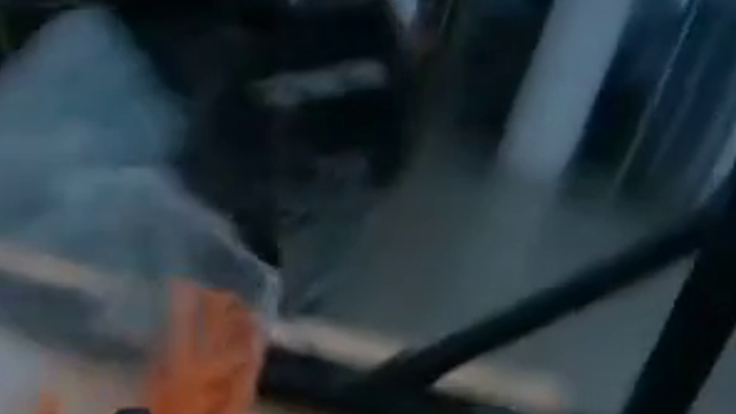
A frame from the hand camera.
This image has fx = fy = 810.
**Question:** Please tell me the depth of pixel (682, 45) as seen from the camera. Give it in meters.
**Answer:** approximately 5.19 m

**Question:** What is the Euclidean distance between pixel (682, 45) and pixel (402, 236)? Give it in meters.
**Answer:** approximately 2.40 m

**Question:** what's the real distance pixel (531, 18) to pixel (516, 26)
Give it in meters.
**Answer:** approximately 0.09 m

**Question:** Compute the norm of the vector from pixel (479, 325) to pixel (640, 159). Give it in meters.
**Answer:** approximately 5.00 m

